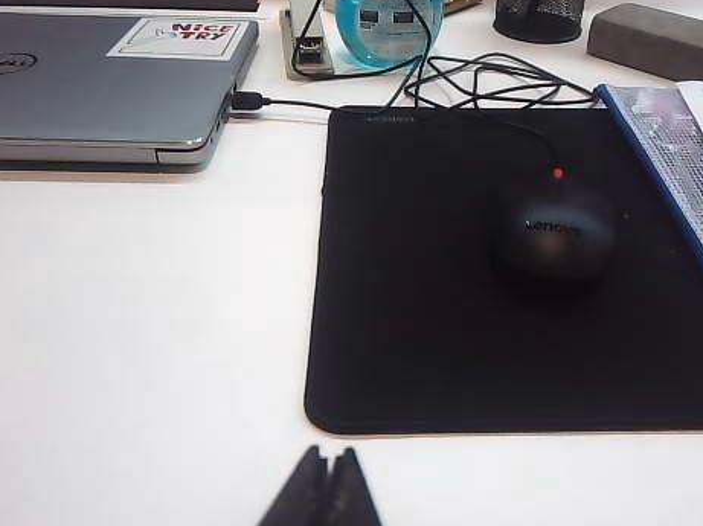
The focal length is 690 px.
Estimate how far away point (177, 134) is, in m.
0.415
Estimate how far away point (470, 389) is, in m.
0.281
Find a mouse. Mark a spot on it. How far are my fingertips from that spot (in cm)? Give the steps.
Where the fingertips would meet: at (332, 476), depth ≈ 9.6 cm
Mouse: at (549, 224), depth ≈ 33.3 cm
Ahead = object depth - fingertip depth = 33.3 - 9.6 = 23.7 cm
Right of the fingertips ≈ 8.2 cm
Down from the fingertips ≈ -2.8 cm
Total distance = sqrt(ahead^2 + right^2 + down^2) = sqrt(23.7^2 + 8.2^2 + (-2.8)^2) = 25.2 cm
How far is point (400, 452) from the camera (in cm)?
25.8
